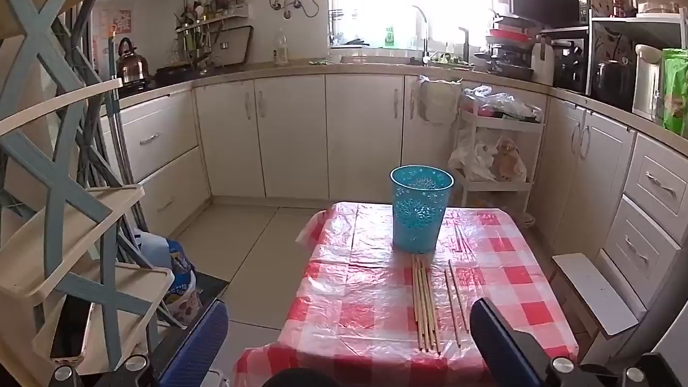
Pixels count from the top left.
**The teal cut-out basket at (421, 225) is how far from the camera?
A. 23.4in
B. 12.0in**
A

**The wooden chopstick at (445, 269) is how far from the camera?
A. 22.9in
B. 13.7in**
A

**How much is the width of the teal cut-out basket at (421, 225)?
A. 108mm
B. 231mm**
A

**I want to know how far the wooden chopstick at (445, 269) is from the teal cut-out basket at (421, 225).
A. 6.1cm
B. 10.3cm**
B

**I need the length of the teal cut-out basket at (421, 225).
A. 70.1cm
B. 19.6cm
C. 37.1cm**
B

